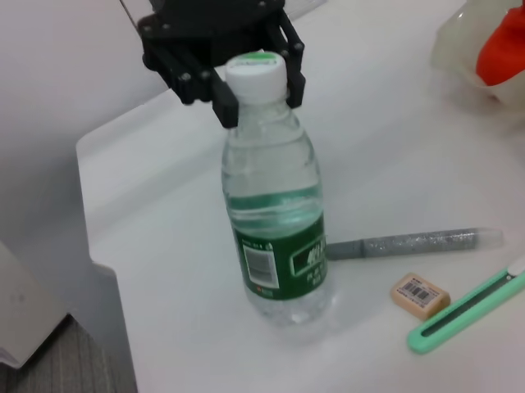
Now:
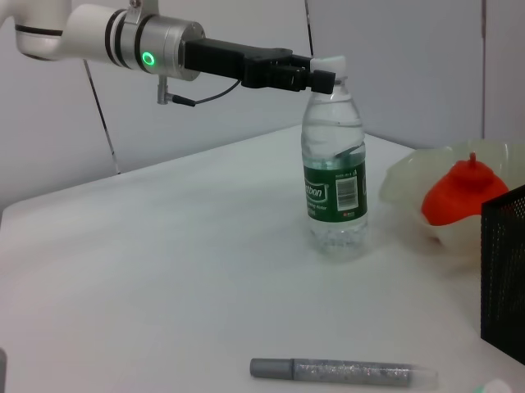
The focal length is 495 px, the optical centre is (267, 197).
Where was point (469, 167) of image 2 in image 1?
[522, 14]
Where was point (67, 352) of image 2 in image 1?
[163, 262]
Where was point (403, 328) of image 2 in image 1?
[465, 195]
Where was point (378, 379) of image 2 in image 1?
[445, 246]
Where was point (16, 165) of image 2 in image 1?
[74, 100]
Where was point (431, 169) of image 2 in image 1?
[483, 22]
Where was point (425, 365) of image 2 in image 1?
[490, 226]
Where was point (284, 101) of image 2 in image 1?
out of view
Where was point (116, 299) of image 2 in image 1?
[193, 210]
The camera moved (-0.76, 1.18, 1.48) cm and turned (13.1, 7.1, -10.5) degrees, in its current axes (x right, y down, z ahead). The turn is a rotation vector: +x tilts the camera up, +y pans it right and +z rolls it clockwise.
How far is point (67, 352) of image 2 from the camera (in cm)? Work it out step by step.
In image 1: (163, 262)
Lens distortion: small
Without the rotation = (163, 262) rotated by (-13.1, -7.1, 10.5) degrees = (67, 359)
Parallax in y = 359 - 352 = 7 px, too small to triangulate
Estimated depth ≈ 42.9 cm
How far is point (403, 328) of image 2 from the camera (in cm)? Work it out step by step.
In image 1: (465, 195)
Lens distortion: small
Without the rotation = (465, 195) rotated by (-13.1, -7.1, 10.5) degrees = (389, 338)
Parallax in x = 389 - 403 = -14 px
Pixels from centre = 389 - 267 = 122 px
Depth = (focal length × move right - pixels from centre × move ahead) / parallax = (495 × (-0.76) - 122 × 1.48) / (-14) = (-376.2 - 180.56) / (-14) = -556.76 / (-14) = 39.8 cm
